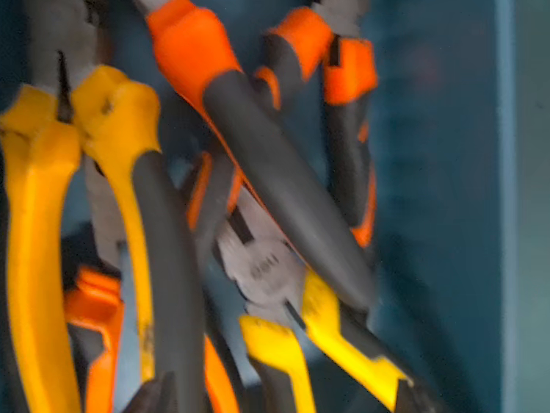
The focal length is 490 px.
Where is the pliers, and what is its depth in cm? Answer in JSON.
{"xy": [83, 112], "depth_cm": 14.2}
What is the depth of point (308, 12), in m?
0.18
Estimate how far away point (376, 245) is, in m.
0.22
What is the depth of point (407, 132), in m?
0.20
